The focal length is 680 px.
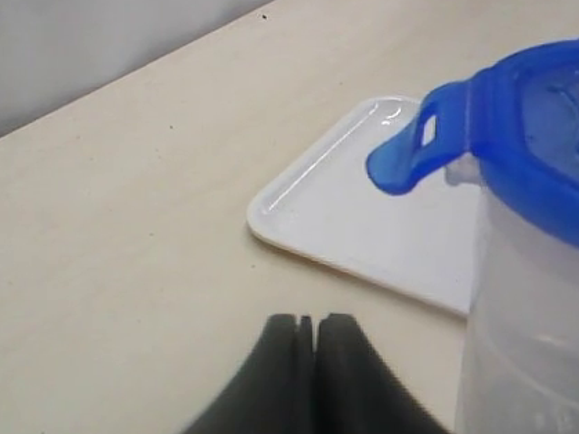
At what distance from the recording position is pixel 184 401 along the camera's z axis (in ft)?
0.976

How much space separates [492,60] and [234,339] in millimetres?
370

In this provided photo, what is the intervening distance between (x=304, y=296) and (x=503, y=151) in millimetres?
226

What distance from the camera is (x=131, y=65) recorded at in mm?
586

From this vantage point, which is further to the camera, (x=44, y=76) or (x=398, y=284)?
(x=44, y=76)

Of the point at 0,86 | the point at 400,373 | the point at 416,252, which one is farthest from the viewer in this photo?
the point at 0,86

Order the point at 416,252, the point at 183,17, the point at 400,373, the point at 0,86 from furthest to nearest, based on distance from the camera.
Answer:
the point at 183,17 → the point at 0,86 → the point at 416,252 → the point at 400,373

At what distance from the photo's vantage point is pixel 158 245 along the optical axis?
15.25 inches

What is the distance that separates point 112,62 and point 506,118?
479mm

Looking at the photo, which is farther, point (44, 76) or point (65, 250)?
point (44, 76)

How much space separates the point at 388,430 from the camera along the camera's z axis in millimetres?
79

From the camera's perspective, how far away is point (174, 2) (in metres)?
0.606

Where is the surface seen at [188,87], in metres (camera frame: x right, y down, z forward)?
(-0.081, -0.104, 0.554)

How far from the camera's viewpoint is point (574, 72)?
0.520 feet

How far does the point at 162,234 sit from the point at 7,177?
128mm

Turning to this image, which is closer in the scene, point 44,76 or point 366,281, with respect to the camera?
point 366,281

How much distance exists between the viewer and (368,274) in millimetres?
352

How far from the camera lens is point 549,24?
0.634 m

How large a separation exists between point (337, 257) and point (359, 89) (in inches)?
8.56

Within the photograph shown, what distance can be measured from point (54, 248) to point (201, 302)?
100 millimetres

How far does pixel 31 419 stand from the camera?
0.970 feet

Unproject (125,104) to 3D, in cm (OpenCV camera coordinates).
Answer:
(-12.7, -8.7, 53.3)

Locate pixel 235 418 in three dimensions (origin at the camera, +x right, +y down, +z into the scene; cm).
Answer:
(-0.7, 2.5, 8.5)
